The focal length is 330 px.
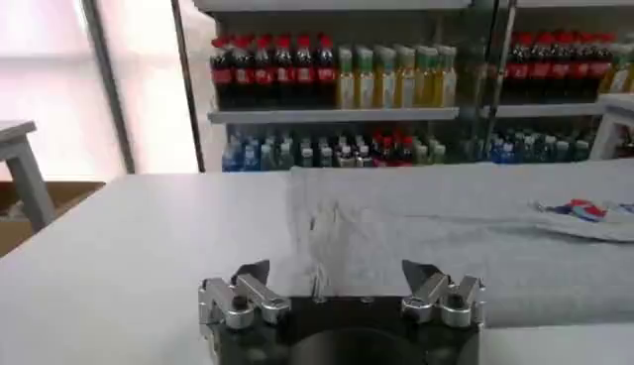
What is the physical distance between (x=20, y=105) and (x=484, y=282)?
7.546 ft

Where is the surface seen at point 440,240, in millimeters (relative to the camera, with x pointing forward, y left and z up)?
(295, -111, -49)

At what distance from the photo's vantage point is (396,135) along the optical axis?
1.274m

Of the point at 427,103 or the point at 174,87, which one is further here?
the point at 174,87

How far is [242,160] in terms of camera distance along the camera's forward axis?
1.237 meters

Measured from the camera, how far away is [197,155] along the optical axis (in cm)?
110.0

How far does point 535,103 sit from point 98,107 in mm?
2042

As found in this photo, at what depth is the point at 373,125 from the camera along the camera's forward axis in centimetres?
136.5

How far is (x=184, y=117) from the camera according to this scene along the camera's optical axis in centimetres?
176.3

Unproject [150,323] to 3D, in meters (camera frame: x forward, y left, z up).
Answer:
(0.212, 0.110, -0.089)

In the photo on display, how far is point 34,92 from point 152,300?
207.8 centimetres

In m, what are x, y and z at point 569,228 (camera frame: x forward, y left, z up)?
(0.306, -0.237, -0.040)

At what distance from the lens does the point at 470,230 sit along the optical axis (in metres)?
0.309

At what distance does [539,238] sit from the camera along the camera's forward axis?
296 mm

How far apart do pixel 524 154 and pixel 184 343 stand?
54.17 inches

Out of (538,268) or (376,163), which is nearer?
(538,268)

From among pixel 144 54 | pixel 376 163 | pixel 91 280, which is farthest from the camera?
pixel 144 54

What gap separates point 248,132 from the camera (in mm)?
1404

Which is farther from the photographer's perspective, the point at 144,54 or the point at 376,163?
the point at 144,54

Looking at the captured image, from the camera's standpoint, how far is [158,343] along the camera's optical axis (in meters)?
0.198

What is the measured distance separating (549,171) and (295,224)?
0.358 m

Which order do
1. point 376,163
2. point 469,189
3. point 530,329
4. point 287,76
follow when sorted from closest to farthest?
point 530,329 < point 469,189 < point 287,76 < point 376,163

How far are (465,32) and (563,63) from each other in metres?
0.375
